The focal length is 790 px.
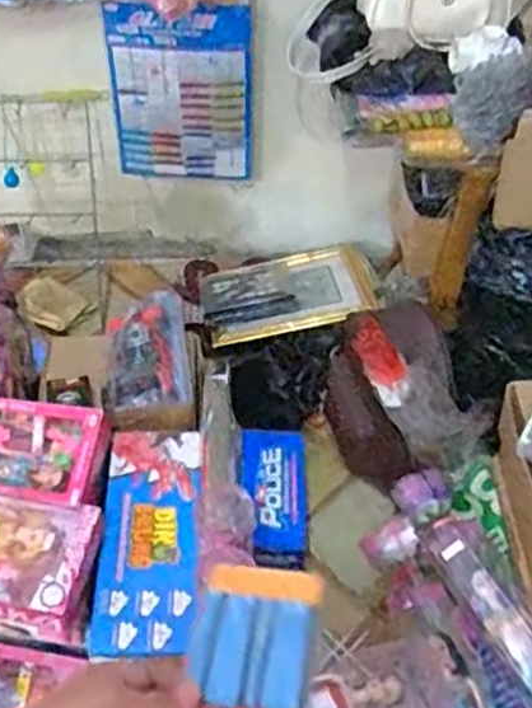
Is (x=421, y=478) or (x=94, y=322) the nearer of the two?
(x=421, y=478)

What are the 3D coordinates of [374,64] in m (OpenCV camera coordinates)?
(0.160, -0.427, 1.140)

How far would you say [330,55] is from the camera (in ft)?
3.868

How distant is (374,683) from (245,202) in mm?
910

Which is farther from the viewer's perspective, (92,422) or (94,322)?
(94,322)

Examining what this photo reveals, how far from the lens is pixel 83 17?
122.2 cm

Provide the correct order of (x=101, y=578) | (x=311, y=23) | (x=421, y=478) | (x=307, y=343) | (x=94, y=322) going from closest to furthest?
(x=101, y=578), (x=421, y=478), (x=311, y=23), (x=307, y=343), (x=94, y=322)

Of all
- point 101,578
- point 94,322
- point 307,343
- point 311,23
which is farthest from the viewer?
point 94,322

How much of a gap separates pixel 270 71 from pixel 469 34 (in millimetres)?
340

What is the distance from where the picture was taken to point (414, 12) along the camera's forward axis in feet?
3.718

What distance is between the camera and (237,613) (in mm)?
448

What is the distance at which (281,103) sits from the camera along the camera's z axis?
1.364 m

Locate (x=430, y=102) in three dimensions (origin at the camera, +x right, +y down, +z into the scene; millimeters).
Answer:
(228, -351, 1088)

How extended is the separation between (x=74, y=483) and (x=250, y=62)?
745mm

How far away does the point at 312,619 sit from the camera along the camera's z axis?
45.0cm

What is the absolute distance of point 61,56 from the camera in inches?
50.71

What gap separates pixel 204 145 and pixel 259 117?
115mm

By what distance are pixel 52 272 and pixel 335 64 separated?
2.454ft

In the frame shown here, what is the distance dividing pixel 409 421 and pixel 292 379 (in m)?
0.370

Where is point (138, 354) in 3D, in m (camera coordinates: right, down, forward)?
(-0.200, -0.001, 1.216)

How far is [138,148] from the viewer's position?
143.4 cm

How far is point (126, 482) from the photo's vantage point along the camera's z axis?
1.083 metres

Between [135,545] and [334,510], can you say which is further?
[334,510]
